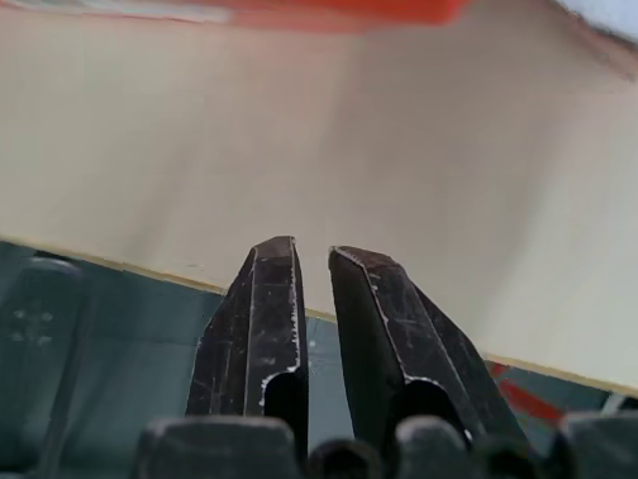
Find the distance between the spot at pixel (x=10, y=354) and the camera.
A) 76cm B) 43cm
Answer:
A
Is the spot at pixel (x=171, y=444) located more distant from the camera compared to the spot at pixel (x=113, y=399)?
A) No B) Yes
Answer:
A
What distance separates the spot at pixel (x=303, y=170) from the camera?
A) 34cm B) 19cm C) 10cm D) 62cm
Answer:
B
